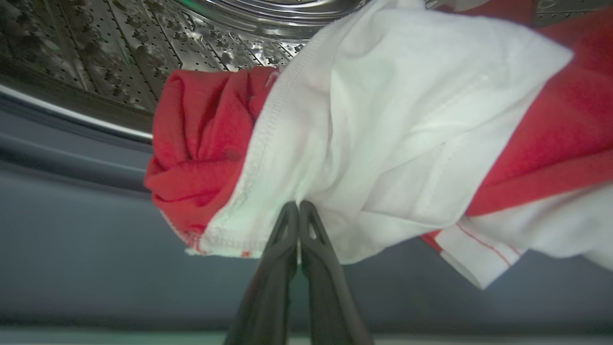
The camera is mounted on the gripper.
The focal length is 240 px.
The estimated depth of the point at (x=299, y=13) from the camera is 10.9 inches.
